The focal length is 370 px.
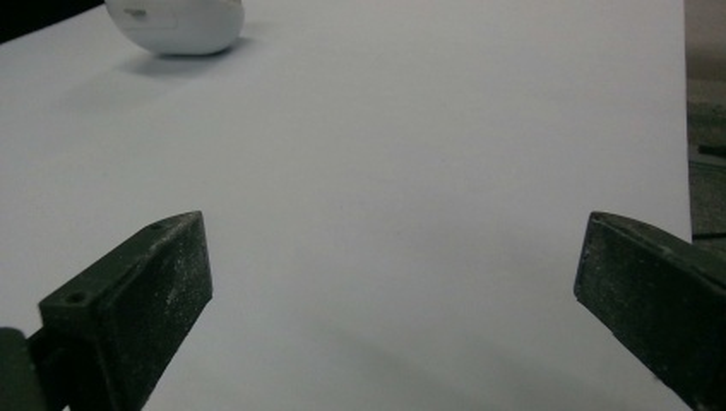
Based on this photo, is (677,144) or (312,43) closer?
(677,144)

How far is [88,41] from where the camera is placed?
0.555 m

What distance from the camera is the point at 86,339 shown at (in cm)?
5.6

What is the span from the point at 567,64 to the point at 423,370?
0.219 metres

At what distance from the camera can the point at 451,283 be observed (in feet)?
0.449

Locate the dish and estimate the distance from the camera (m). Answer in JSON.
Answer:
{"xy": [175, 26], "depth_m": 0.340}

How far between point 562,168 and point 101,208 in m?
0.251

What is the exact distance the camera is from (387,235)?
160 millimetres

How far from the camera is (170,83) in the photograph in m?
0.356

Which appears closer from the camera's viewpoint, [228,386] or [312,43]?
[228,386]

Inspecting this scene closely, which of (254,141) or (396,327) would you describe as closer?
(396,327)

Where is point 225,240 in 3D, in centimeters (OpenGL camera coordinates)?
(-6.5, -1.7, -17.7)

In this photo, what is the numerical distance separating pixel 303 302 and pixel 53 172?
0.240m

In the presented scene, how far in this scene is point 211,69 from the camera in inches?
14.22

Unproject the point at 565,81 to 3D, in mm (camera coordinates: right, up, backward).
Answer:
(123, 75, -223)

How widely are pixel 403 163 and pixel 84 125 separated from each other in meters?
0.292

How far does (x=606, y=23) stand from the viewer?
27.1cm

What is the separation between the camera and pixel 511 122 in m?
0.203
